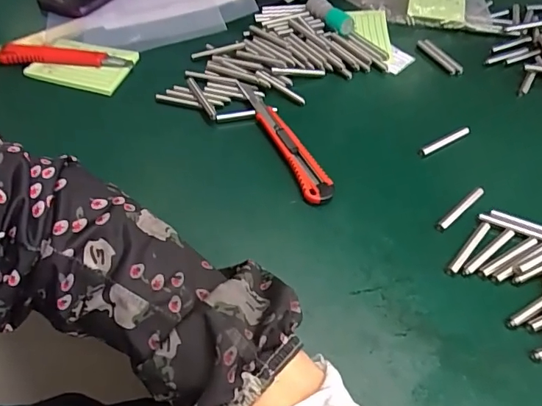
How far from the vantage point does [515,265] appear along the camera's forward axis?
0.357 metres

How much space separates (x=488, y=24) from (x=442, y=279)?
1.212 ft

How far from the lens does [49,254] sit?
0.242 metres

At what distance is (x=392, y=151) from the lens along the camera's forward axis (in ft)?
1.423

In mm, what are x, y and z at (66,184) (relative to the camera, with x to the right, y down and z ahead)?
(-113, -10, 258)

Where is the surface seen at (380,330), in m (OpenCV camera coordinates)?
(0.072, 0.084, 0.328)

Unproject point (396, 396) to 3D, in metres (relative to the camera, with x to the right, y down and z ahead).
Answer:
(0.076, 0.117, 0.303)

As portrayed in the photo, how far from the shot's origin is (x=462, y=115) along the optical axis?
46.1cm

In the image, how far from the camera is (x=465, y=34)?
56.4 cm

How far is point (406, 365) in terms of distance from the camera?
31.4cm

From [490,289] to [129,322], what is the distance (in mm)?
253

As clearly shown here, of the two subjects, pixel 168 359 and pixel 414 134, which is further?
pixel 414 134

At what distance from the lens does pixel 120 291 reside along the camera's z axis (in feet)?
0.789

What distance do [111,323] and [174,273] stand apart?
4.2 centimetres

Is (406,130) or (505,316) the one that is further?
(406,130)

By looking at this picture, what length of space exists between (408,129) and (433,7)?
207 millimetres

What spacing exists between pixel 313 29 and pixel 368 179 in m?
0.219

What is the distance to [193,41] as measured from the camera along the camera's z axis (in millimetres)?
505

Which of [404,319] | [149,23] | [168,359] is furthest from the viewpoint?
[149,23]

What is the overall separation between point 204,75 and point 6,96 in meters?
0.198

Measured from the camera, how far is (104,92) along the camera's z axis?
461 millimetres

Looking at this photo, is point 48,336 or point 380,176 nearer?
point 380,176

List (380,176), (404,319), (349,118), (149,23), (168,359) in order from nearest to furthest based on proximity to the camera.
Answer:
(168,359), (404,319), (380,176), (349,118), (149,23)
